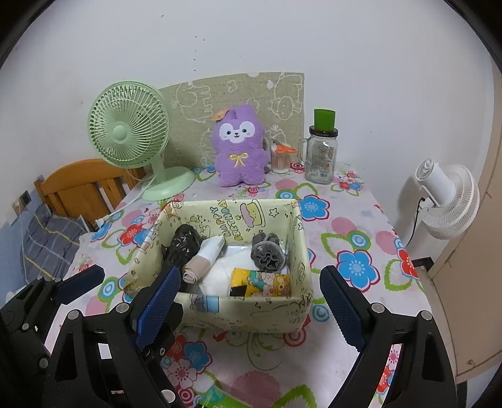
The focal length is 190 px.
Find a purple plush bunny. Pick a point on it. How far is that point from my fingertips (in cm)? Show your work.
Where the fingertips would meet: pixel (251, 268), depth ≈ 12.9 cm
Purple plush bunny: pixel (240, 149), depth ≈ 45.2 cm
Forward = object depth − fingertip depth = 45.2 − 12.9 = 32.3 cm
Right of the fingertips ≈ -2.3 cm
Down from the fingertips ≈ -19.6 cm
Distance = √(forward² + right² + down²) = √(32.3² + (-2.3)² + (-19.6)²) = 37.9 cm
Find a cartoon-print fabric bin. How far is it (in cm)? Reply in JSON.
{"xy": [251, 309], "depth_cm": 15.2}
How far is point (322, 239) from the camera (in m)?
0.328
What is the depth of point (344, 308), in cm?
7.8
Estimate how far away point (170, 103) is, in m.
0.484
